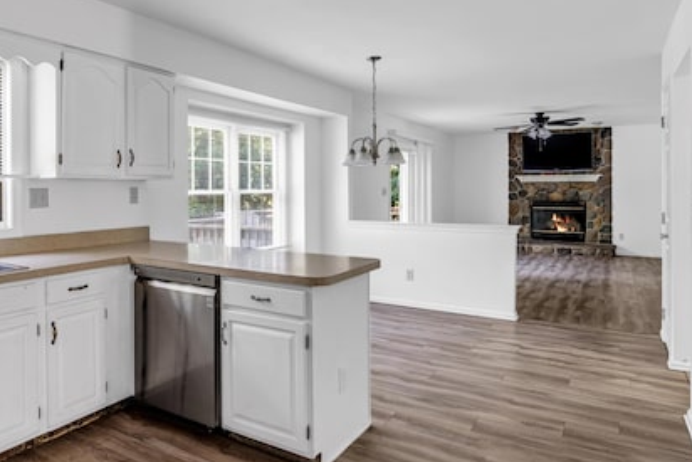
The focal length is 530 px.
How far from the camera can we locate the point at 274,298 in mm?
2500

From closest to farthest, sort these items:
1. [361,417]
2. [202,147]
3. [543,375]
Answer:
[361,417], [543,375], [202,147]

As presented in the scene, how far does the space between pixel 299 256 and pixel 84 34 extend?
5.99 feet

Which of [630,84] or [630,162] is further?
[630,162]

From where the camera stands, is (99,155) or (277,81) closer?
(99,155)

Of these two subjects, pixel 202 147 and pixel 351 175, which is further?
pixel 351 175

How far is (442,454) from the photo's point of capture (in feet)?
8.97

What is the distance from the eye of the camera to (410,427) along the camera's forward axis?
301 cm

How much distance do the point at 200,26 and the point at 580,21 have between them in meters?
2.56

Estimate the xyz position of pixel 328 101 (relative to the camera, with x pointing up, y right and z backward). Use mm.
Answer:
(1389, -202, -5612)

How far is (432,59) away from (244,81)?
5.38ft

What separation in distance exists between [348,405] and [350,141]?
12.7 feet

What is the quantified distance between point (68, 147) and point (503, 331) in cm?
386

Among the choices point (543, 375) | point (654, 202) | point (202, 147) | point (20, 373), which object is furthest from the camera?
point (654, 202)

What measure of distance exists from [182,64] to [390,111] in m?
4.28

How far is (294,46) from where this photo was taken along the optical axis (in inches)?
160

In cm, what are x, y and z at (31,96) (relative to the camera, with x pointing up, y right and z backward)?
(80, -188, -292)

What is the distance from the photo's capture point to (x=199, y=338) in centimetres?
272

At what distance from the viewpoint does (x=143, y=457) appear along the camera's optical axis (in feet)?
8.27

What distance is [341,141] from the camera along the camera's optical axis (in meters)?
6.12

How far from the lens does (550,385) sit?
371 cm

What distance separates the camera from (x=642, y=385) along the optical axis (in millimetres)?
3785

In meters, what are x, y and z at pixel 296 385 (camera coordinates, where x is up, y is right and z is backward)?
(-0.70, -0.24, -2.49)
